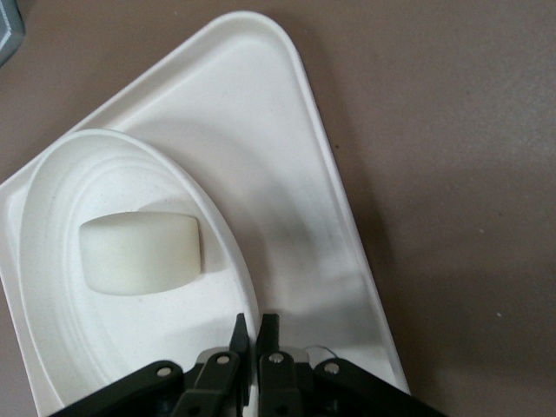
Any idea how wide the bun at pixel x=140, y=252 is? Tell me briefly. The bun at pixel x=140, y=252 has a width of 4.0 centimetres.
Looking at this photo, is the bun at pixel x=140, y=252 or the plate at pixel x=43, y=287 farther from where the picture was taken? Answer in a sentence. Of the pair the bun at pixel x=140, y=252 and the plate at pixel x=43, y=287, the one farther out is the plate.
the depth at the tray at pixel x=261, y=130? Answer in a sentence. The camera is separated from the tray at pixel x=261, y=130 by 16.1 centimetres.
